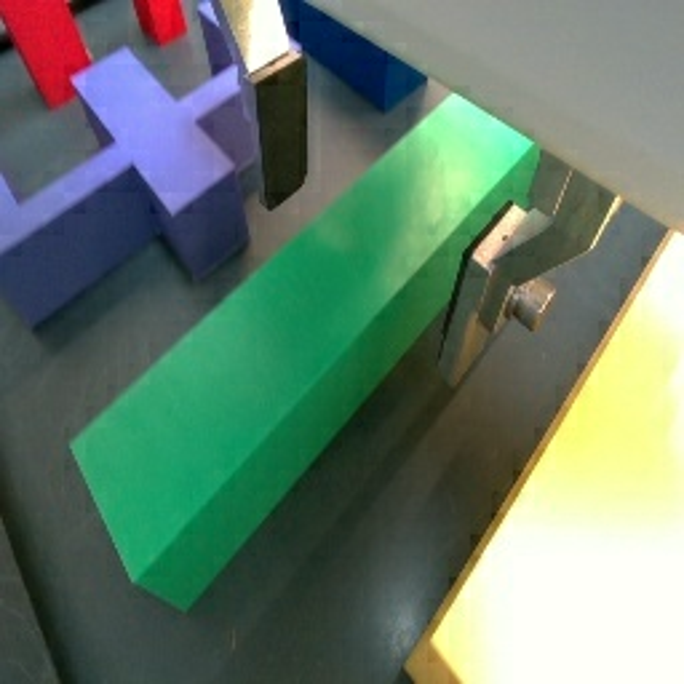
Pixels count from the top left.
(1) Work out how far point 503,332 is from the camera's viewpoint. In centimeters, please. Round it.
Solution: 17
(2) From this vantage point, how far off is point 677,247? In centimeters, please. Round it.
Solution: 11
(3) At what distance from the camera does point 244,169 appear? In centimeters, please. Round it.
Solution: 22
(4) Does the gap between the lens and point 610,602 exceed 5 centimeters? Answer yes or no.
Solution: Yes
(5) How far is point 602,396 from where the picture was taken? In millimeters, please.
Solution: 94
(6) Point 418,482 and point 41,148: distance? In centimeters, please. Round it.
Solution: 24
